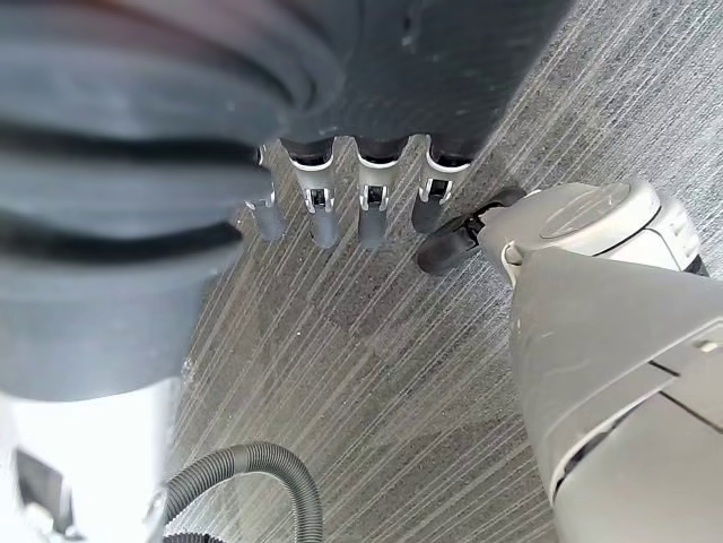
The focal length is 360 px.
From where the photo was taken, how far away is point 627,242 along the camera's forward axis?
0.666ft

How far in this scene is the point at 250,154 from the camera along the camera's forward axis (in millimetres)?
64

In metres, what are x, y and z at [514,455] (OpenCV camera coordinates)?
(0.337, 0.328, 0.707)

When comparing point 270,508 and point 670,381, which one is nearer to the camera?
point 670,381

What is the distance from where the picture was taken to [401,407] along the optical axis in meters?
0.748

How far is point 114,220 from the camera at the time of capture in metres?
0.052

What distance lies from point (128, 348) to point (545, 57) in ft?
2.053

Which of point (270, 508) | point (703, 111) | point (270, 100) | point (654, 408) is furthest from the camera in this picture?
point (270, 508)

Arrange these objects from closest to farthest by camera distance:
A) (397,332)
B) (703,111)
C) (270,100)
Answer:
1. (270,100)
2. (703,111)
3. (397,332)

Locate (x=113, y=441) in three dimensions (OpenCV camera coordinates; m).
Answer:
(-0.046, 0.030, 0.071)

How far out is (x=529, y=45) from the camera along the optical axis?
6.7 cm

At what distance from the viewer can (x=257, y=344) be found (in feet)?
2.646

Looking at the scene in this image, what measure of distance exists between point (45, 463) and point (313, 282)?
64.0 cm

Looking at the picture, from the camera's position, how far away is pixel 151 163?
51 mm

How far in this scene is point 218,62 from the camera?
49mm

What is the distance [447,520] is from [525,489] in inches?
7.88

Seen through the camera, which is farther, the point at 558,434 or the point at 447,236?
the point at 447,236

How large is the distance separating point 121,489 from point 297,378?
2.438ft

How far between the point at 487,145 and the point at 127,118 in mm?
587

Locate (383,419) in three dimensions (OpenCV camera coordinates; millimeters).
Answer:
(85, 281, 772)

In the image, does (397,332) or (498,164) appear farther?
(397,332)

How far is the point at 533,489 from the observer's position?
720mm

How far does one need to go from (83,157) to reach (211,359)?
884mm
